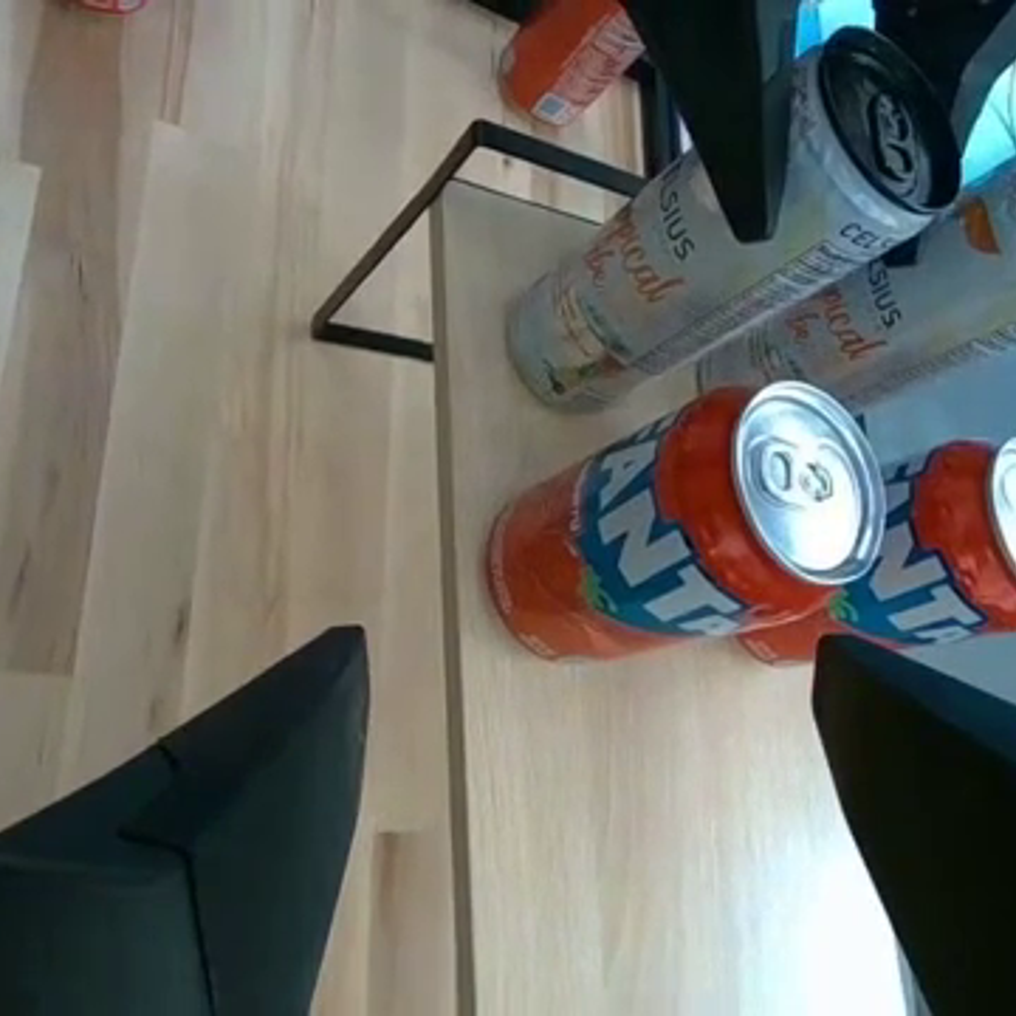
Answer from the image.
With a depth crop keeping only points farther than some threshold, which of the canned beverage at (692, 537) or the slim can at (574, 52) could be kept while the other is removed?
The slim can
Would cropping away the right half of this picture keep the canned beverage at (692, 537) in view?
No
